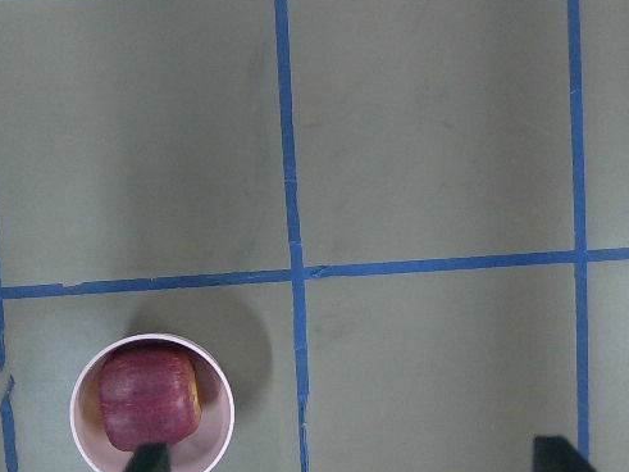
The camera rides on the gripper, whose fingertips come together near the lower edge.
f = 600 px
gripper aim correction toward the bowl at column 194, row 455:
4.0 inches left, 5.7 inches down
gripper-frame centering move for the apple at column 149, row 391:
5.1 inches left, 3.4 inches down
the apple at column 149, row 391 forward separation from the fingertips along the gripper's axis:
10.8 inches
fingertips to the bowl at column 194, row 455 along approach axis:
11.6 inches
